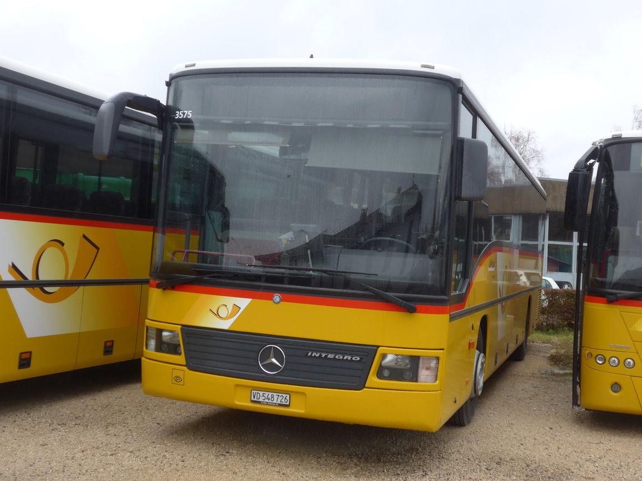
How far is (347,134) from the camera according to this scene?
536 centimetres

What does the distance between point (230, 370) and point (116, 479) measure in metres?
1.10

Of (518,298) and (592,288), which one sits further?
(518,298)

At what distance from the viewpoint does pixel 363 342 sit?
5.15 metres

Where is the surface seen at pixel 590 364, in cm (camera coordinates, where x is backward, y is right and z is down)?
(-707, 269, 124)

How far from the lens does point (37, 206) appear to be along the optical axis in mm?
6809

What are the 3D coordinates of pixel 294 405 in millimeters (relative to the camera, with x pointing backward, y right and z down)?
(-5289, -194, 1234)

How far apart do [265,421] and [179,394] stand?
1.42 meters

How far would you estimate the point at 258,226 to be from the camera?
5.38m

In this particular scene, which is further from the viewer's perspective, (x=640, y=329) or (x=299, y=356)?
(x=640, y=329)

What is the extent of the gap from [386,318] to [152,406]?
3216 mm

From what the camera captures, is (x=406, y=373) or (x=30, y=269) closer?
(x=406, y=373)

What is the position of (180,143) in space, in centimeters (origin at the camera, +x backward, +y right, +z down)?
(-576, -114, -79)

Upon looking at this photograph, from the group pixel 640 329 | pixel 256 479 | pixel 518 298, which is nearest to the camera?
pixel 256 479

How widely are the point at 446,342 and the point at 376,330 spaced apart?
0.54m

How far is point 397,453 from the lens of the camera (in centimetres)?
596

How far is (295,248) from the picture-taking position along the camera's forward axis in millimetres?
5294

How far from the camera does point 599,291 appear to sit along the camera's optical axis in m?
7.00

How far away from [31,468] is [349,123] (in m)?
3.43

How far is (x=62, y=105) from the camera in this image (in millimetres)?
7212

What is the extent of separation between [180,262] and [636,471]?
4.06 metres

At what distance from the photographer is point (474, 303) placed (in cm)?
645

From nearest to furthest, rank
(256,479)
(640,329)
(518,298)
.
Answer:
1. (256,479)
2. (640,329)
3. (518,298)
